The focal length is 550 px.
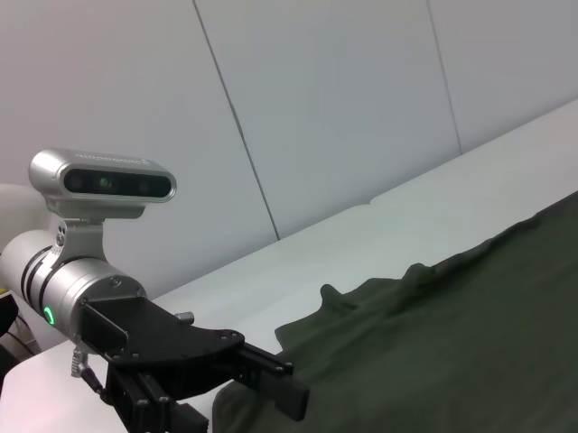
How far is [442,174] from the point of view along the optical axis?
0.925 meters

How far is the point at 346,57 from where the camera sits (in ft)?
2.970

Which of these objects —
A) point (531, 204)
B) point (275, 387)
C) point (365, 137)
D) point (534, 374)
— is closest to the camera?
point (275, 387)

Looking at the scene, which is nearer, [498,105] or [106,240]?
[106,240]

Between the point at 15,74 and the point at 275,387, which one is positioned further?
the point at 15,74

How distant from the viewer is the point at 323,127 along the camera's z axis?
3.011ft

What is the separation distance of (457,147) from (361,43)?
27.5 centimetres

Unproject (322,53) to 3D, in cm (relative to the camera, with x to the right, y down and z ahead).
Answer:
(4.7, -26.8, 88.9)

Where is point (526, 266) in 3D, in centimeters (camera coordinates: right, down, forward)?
(22.7, 4.6, 53.9)

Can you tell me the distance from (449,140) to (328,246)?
1.237 ft

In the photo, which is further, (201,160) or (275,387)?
(201,160)

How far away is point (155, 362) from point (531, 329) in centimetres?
30.2

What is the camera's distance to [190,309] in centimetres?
74.3

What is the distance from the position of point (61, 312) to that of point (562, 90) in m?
1.048

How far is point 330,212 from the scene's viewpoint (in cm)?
95.5

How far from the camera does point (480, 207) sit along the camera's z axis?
0.738 m

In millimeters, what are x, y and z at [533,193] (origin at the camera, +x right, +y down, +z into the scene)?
(313, -34, 722)

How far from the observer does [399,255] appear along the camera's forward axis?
0.678m

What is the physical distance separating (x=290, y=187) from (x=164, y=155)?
0.698ft

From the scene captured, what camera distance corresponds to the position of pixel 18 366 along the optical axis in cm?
74.0

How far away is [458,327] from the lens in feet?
1.556

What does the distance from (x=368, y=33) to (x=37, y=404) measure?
0.720 metres

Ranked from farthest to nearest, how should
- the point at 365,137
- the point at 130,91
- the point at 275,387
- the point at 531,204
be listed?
1. the point at 365,137
2. the point at 130,91
3. the point at 531,204
4. the point at 275,387
